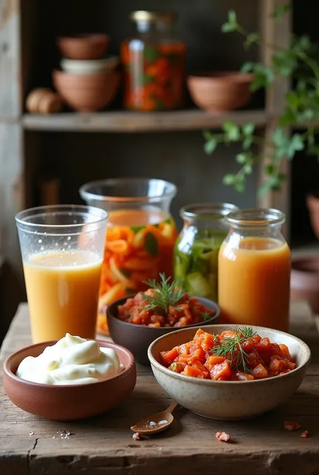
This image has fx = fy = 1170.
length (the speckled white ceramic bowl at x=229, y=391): 5.2 inches
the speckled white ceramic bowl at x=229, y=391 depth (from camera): 41.6 inches
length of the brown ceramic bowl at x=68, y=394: 4.7 inches
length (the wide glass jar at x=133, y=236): 7.1 inches
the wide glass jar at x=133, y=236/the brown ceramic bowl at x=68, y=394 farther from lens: The wide glass jar
